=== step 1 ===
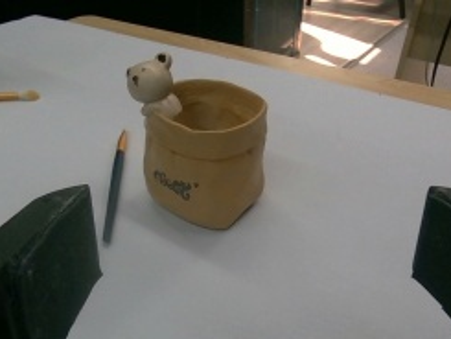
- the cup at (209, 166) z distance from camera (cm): 24.0
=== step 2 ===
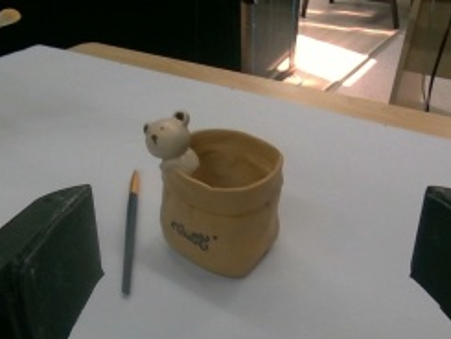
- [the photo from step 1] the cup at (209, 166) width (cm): 7.7
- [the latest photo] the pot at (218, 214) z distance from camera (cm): 24.2
